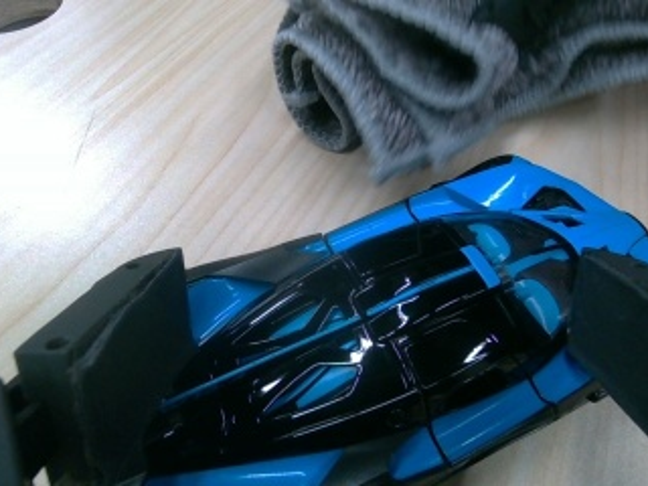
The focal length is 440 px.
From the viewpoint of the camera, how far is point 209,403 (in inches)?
3.14

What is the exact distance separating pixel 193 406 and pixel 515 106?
0.481 feet

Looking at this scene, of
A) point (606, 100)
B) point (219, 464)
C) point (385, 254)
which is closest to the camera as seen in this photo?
point (219, 464)

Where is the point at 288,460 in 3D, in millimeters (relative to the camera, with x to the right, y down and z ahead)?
(-7, 42, 84)

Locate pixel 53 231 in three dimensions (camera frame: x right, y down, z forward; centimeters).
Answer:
(-9.0, -0.4, 14.8)

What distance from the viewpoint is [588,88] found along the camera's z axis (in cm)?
16.4

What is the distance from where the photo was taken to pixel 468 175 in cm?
12.6

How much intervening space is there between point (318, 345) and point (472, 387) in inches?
1.32

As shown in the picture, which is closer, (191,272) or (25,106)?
(191,272)

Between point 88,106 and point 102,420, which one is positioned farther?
point 88,106

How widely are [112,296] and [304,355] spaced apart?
0.039m

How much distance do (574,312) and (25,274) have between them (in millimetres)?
153

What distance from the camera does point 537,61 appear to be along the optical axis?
15.3 centimetres

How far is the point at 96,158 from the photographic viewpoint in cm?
16.7

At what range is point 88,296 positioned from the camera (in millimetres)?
71

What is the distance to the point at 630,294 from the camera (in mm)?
70

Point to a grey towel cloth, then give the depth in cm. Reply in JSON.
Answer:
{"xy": [434, 69], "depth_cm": 12.5}

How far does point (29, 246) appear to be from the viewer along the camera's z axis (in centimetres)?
14.5
